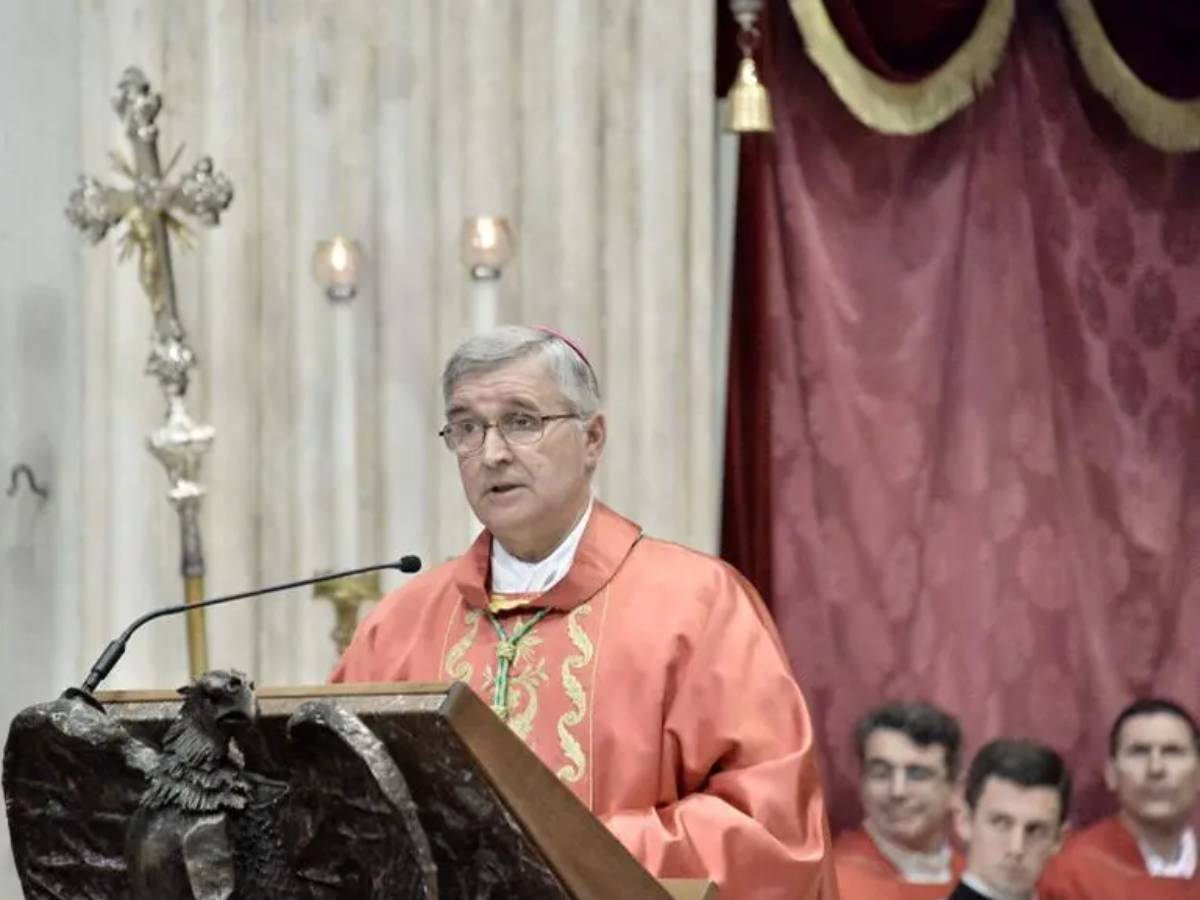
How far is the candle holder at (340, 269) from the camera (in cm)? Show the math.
Opposite edges: (337, 235), (337, 302)
Actual size ≈ 17.8 cm
Apparent size = 302 - 235 = 67 px
Focal length ≈ 4540 px
Depth = focal length × actual size / apparent size = 4540 × 17.8 / 67 = 1206.1 cm
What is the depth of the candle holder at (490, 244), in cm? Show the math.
Opposite edges: (487, 215), (487, 280)
Actual size ≈ 16.2 cm
Apparent size = 280 - 215 = 65 px
Depth = focal length × actual size / apparent size = 4540 × 16.2 / 65 = 1131.5 cm
